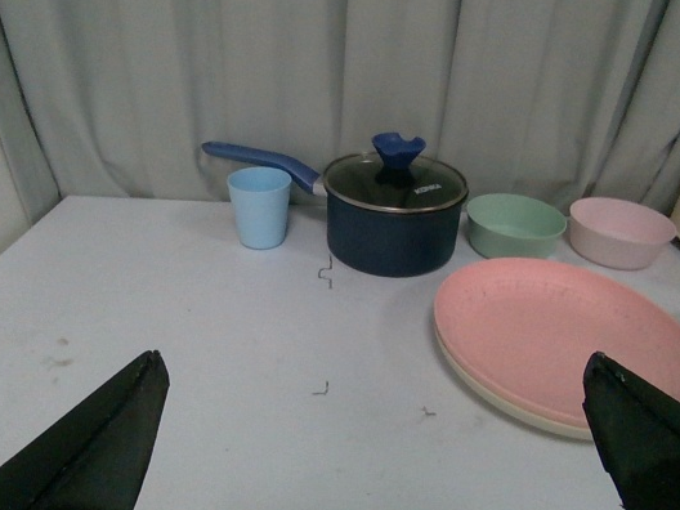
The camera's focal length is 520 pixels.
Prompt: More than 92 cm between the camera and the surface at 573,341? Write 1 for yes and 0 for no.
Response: 0

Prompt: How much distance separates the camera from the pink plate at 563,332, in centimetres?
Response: roughly 50.4 cm

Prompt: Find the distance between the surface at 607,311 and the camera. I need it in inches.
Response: roughly 20.6 in

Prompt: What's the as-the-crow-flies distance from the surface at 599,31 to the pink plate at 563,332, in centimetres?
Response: roughly 34.8 cm

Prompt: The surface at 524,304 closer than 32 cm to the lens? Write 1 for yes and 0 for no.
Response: 0

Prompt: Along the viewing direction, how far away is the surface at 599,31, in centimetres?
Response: roughly 58.7 cm

